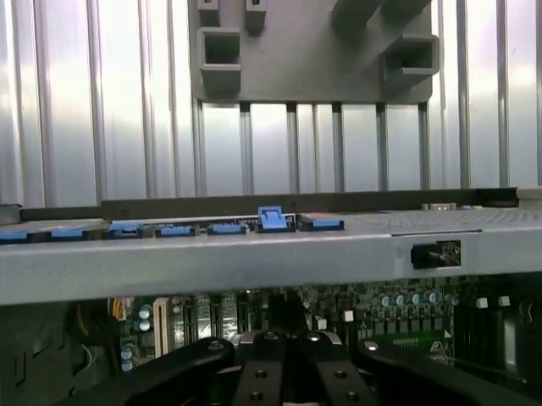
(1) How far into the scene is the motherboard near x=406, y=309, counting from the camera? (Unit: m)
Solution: 0.278 m
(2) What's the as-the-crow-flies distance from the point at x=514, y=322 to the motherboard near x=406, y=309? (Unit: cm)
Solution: 9.6 cm
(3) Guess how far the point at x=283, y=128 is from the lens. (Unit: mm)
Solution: 284 mm
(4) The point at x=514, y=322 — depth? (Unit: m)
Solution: 0.283 m
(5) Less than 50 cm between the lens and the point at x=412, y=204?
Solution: yes
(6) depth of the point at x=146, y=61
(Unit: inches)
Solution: 10.6 in
